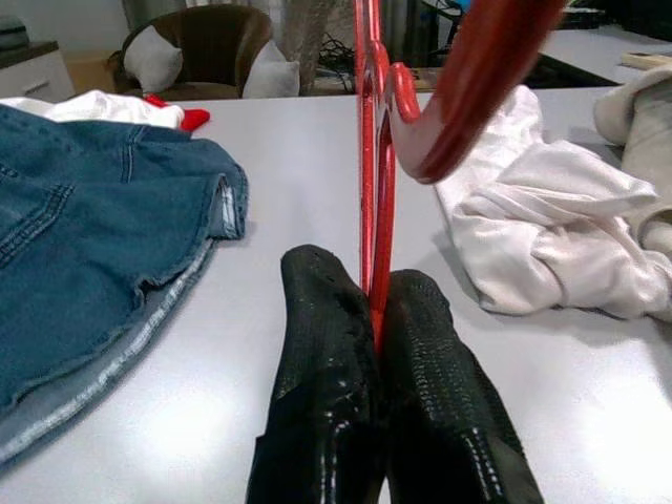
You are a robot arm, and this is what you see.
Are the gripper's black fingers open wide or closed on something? Closed on something
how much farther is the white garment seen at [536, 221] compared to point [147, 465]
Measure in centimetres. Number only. 8.7
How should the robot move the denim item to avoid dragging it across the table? Pinch the fabric firmly and lift
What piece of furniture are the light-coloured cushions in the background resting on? The cushions are on a brown armchair.
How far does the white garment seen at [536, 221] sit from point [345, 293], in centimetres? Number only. 24.1
